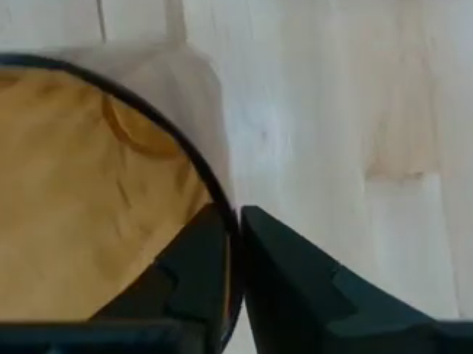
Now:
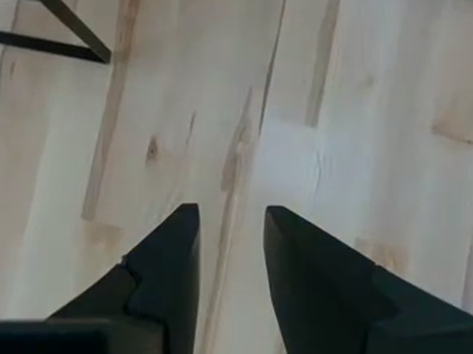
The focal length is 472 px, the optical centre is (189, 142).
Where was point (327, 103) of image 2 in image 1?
hidden
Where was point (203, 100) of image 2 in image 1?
hidden
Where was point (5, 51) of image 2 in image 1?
out of view
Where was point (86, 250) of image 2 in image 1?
out of view
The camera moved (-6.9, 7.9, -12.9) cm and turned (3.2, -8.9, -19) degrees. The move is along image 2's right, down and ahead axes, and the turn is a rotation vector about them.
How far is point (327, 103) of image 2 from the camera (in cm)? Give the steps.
Match in image 1: hidden, so can't triangulate
Depth by eye: about 38.1 cm
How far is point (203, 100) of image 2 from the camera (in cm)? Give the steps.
Match in image 1: hidden, so can't triangulate
Depth by eye: about 39.1 cm
